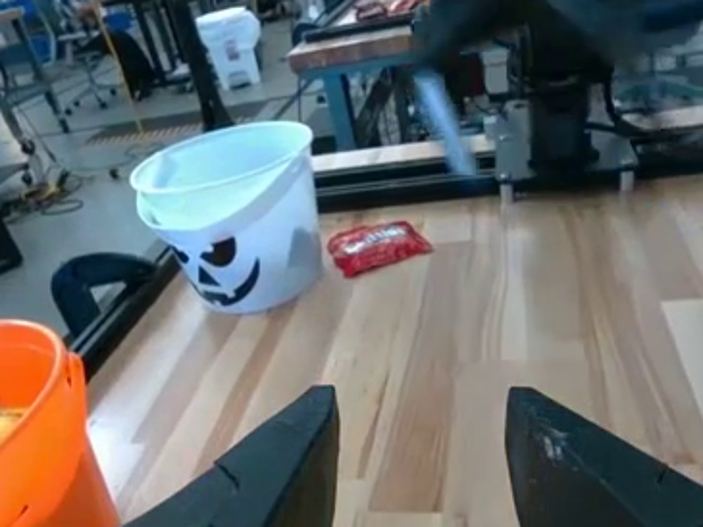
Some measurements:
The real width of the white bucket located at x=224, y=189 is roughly 0.118 metres.
